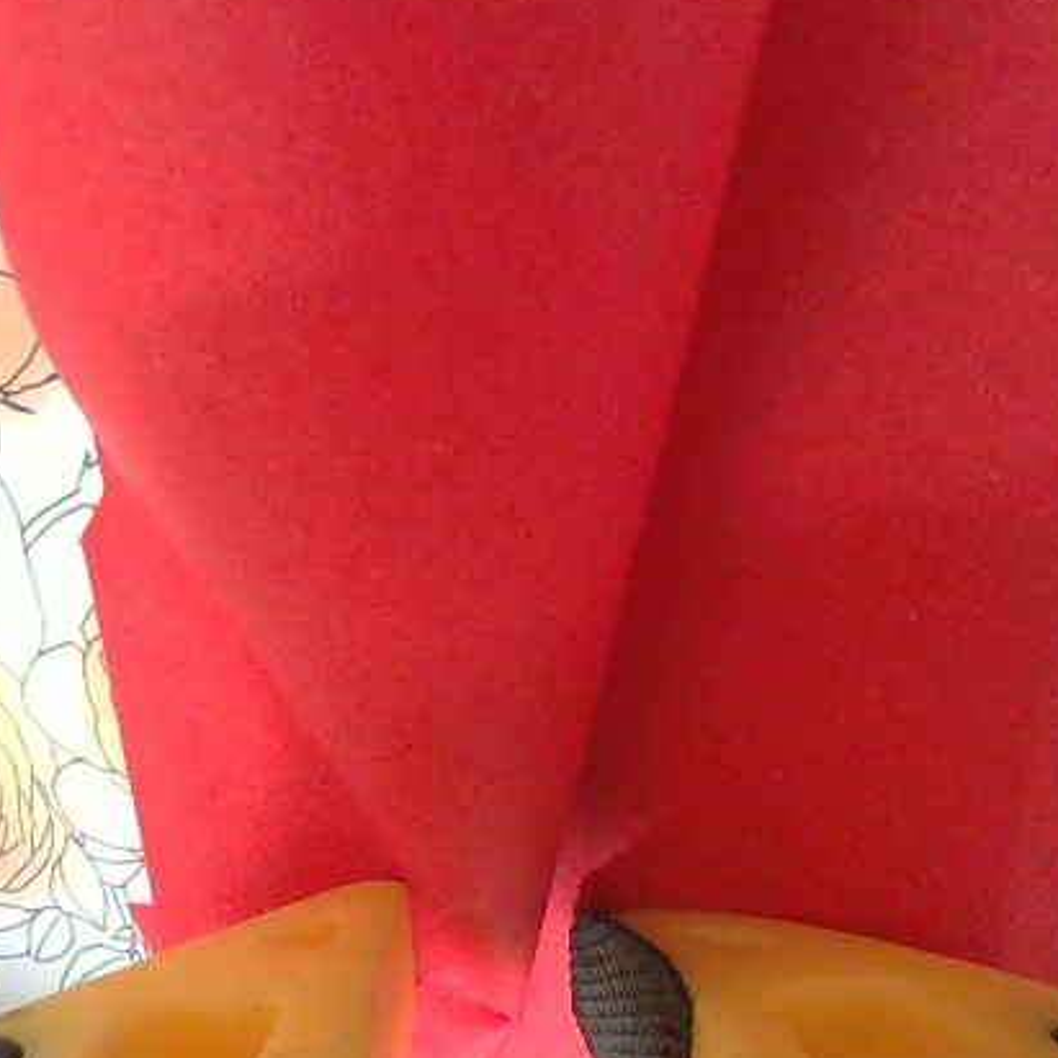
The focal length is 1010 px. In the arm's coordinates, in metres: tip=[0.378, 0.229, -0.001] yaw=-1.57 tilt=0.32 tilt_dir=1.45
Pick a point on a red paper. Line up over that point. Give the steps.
Red paper: at (706, 395)
Where the gripper would land: (535, 920)
Offset right in the image ≈ 0.014 m
Offset up in the image ≈ 0.053 m
Image right, in the arm's axes = (cos(yaw), sin(yaw)) = (cos(-1.57), sin(-1.57)) = (0.001, -1.000)
Image up, in the arm's axes = (-sin(yaw), cos(yaw)) = (1.000, 0.001)
Move = offset right × image right + offset up × image up = 0.014 × (0.001, -1.000) + 0.053 × (1.000, 0.001) = (0.053, -0.014) m
Goal = tip + move = (0.378, 0.229) + (0.053, -0.014) = (0.431, 0.215) m
Distance to move = √(0.053² + (-0.014)²) = 0.055 m
Lined up already (within 0.02 m)? 0.055 ≥ 0.02, so no
